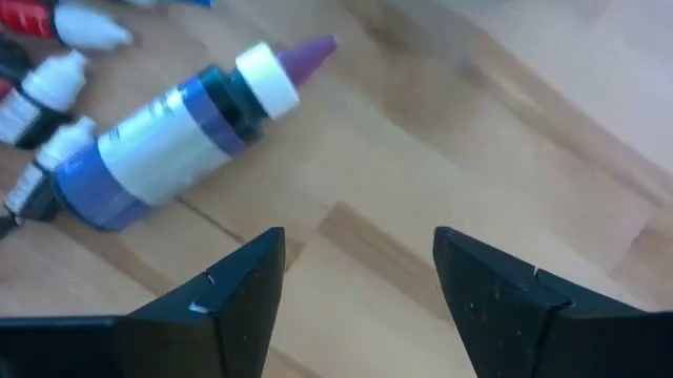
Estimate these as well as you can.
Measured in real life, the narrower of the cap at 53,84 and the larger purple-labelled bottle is the cap.
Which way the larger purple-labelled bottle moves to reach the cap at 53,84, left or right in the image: left.
